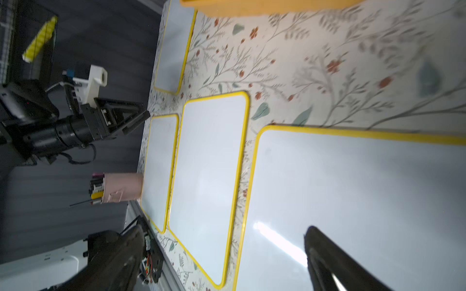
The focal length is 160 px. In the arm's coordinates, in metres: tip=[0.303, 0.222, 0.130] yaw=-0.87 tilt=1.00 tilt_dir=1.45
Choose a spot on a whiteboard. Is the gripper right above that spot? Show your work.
Whiteboard: at (212, 131)
Going straight down, the gripper lands at: (308, 209)
Offset right in the picture ~ -0.167 m
Offset up in the picture ~ 0.114 m
Picture right, in the arm's axes = (cos(yaw), sin(yaw)) = (cos(-0.87), sin(-0.87)) = (0.645, -0.764)
Picture up, in the arm's axes = (-sin(yaw), cos(yaw)) = (0.764, 0.645)
Move = offset right * picture right + offset up * picture up = -0.167 * (0.645, -0.764) + 0.114 * (0.764, 0.645) = (-0.021, 0.201) m
Goal = tip + move = (0.303, 0.222) + (-0.021, 0.201) = (0.282, 0.423) m
Distance to move = sqrt((-0.021)**2 + 0.201**2) = 0.202 m
Lined up (within 0.02 m)? 0.202 >= 0.02, so no
